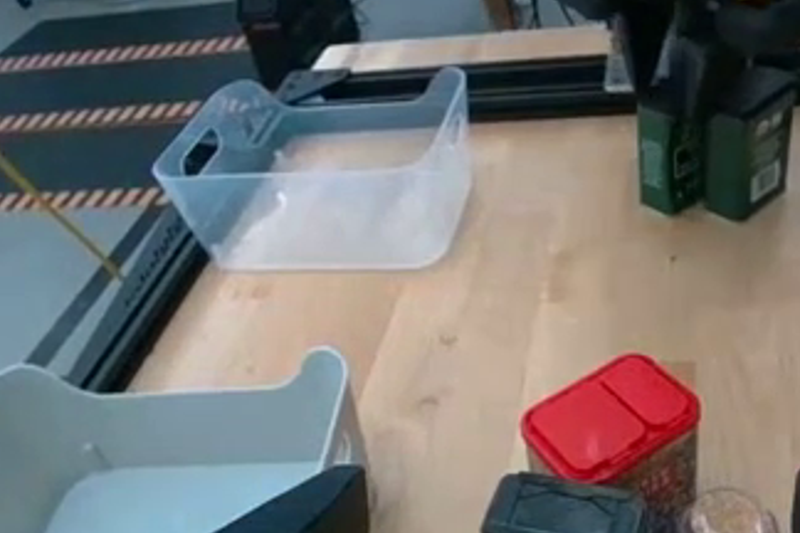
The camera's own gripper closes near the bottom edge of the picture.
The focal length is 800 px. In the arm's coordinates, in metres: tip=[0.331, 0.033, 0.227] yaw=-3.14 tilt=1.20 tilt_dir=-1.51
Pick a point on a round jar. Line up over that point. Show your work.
Round jar: at (727, 524)
Going straight down, the gripper lands: below the picture
Gap right in the picture ≈ 0.050 m
Gap up in the picture ≈ 0.120 m
Picture right, in the arm's axes = (cos(yaw), sin(yaw)) = (cos(-3.14), sin(-3.14)) = (-1.000, -0.002)
Picture up, in the arm's axes = (-sin(yaw), cos(yaw)) = (0.002, -1.000)
Move = gap right × picture right + gap up × picture up = 0.050 × (-1.000, -0.002) + 0.120 × (0.002, -1.000) = (-0.050, -0.120) m
Goal = tip + move = (0.331, 0.033) + (-0.050, -0.120) = (0.281, -0.087) m
Distance to move = √((-0.050)² + (-0.120)²) = 0.130 m
Lined up before moving (within 0.02 m)? 0.130 ≥ 0.02, so no
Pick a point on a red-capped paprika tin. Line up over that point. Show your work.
Red-capped paprika tin: at (611, 430)
Going straight down, the gripper lands: below the picture
Gap right in the picture ≈ 0.010 m
Gap up in the picture ≈ 0.152 m
Picture right, in the arm's axes = (cos(yaw), sin(yaw)) = (cos(-3.14), sin(-3.14)) = (-1.000, -0.002)
Picture up, in the arm's axes = (-sin(yaw), cos(yaw)) = (0.002, -1.000)
Move = gap right × picture right + gap up × picture up = 0.010 × (-1.000, -0.002) + 0.152 × (0.002, -1.000) = (-0.010, -0.152) m
Goal = tip + move = (0.331, 0.033) + (-0.010, -0.152) = (0.321, -0.119) m
Distance to move = √((-0.010)² + (-0.152)²) = 0.152 m
Lined up before moving (within 0.02 m)? 0.152 ≥ 0.02, so no
